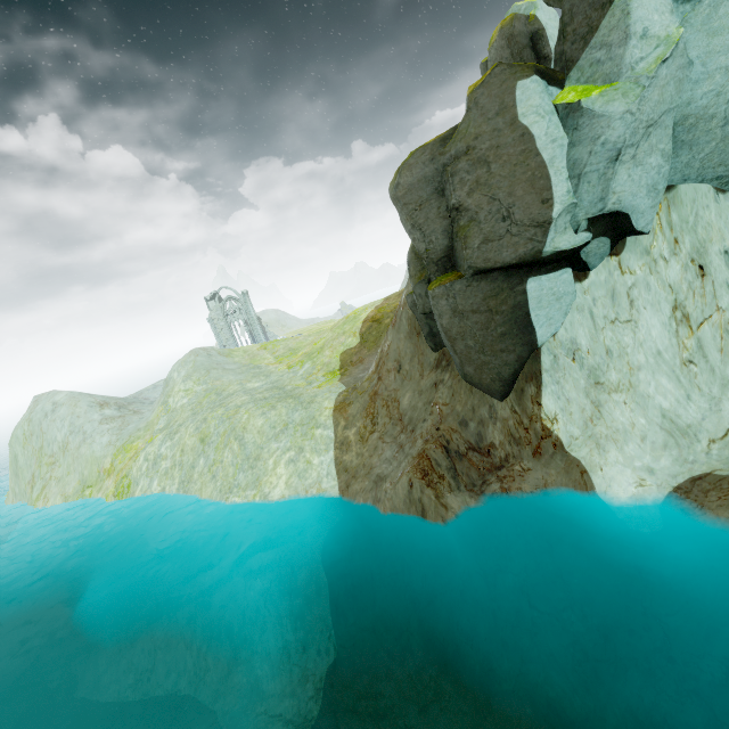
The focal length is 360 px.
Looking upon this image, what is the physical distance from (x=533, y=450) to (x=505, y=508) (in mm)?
2501

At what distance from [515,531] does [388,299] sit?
23228mm

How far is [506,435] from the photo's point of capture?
14.6 m

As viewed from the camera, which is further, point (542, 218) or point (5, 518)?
point (5, 518)

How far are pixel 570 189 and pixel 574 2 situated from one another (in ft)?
18.3

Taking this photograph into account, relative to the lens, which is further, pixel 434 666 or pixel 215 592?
pixel 215 592

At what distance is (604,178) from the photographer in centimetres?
1120

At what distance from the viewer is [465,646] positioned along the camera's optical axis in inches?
490

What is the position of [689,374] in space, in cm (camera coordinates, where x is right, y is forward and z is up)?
(1071, 1201, -32)

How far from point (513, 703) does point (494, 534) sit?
4661 mm

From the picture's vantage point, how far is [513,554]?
12672 millimetres

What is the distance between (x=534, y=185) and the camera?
1202 centimetres

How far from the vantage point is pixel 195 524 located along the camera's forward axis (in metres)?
21.2

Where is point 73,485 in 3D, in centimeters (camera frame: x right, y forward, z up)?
(-2441, 3058, -1018)

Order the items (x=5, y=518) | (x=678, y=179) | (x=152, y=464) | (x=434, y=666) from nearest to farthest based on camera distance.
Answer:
(x=678, y=179) < (x=434, y=666) < (x=152, y=464) < (x=5, y=518)

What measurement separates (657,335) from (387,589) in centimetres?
1375

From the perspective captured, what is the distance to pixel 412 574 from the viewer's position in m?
14.3

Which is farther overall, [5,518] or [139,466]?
[5,518]

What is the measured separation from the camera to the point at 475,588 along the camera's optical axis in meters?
12.8

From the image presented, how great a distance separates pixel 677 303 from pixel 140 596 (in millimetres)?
27938

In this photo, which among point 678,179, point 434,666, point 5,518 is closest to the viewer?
point 678,179

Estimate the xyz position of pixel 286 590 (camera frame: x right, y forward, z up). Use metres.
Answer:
(-3.43, 16.02, -9.93)

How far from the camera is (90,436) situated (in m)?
32.0
